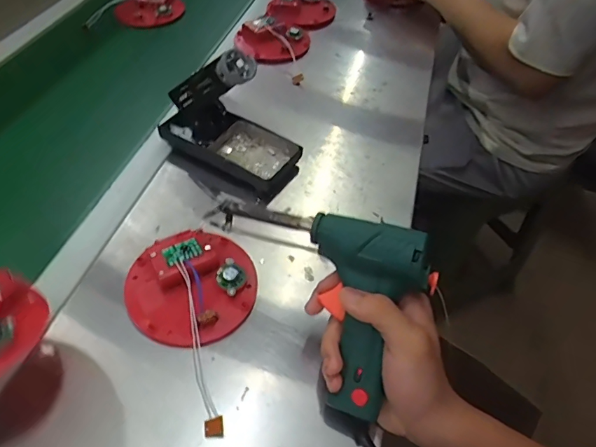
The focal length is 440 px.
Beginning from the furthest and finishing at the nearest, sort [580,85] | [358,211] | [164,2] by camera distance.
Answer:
[164,2], [580,85], [358,211]

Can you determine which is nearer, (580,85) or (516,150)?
(580,85)

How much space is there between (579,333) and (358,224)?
1.211 m

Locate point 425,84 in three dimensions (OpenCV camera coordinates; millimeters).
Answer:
(238, -262, 857)

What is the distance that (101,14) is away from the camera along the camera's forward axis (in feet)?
2.485

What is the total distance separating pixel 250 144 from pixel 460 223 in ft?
1.830

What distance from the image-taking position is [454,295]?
1.201 m

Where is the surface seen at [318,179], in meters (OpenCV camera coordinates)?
(0.023, -0.053, 0.530)

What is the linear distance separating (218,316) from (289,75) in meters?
0.436

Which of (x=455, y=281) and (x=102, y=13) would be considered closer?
(x=102, y=13)

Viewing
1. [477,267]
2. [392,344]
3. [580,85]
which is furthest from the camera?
[477,267]

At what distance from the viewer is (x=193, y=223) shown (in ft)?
1.521

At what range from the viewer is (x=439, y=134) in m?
0.863

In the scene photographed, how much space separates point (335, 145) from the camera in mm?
567

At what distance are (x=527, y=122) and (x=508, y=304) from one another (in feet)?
2.049

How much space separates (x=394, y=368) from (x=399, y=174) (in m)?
0.297

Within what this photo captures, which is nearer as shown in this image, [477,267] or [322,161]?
[322,161]

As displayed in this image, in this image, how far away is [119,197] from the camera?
0.485 m

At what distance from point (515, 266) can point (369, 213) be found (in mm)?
837

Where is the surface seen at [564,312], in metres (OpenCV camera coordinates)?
(0.717, 0.240, 1.264)

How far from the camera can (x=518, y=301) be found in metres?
1.247

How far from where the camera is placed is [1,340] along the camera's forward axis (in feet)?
0.916

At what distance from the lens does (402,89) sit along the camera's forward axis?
882 millimetres
